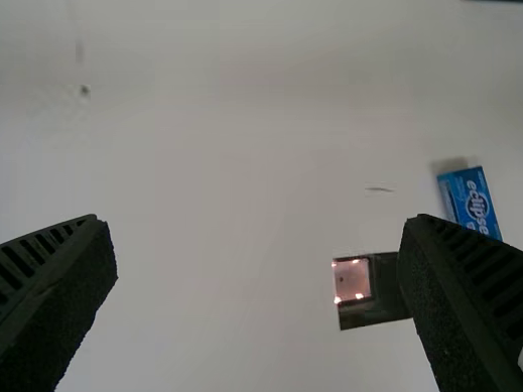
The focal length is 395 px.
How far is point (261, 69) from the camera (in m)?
0.34
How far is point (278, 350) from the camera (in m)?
0.31
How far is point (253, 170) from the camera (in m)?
0.33
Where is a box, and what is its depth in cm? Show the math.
Location: (472, 201)
Edges: (446, 213), (490, 201)
Span in the image = √((490 − 446)² + (213 − 201)²) = 46 px
Physical span ≈ 3.9 cm
Distance = focal length × physical span / span in the image = 395 × 3.9 / 46 = 33.5 cm
